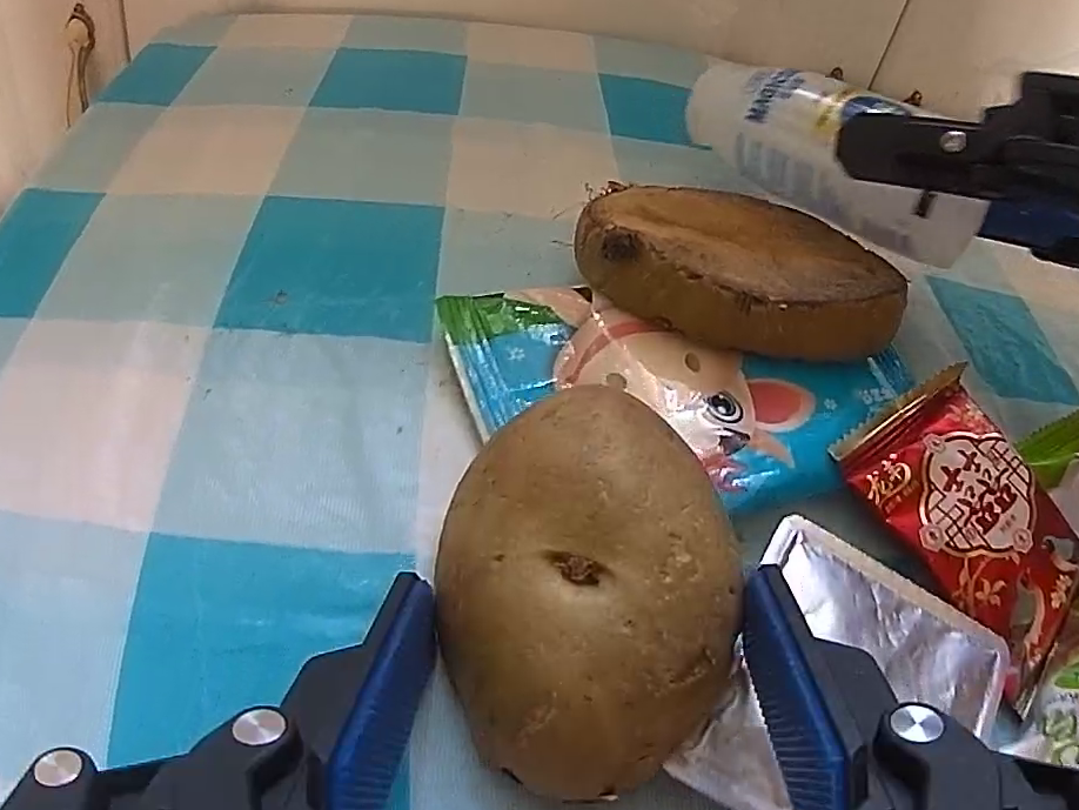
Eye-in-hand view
As the camera sees it, on which side, left or right, is the whole brown potato free to be touched without a sideways swipe also catching the red wrapper? Return JSON. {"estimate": "left"}
If this camera image were flipped horizontally once, which side of the whole brown potato would the red wrapper be on: left or right? Return JSON. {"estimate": "left"}
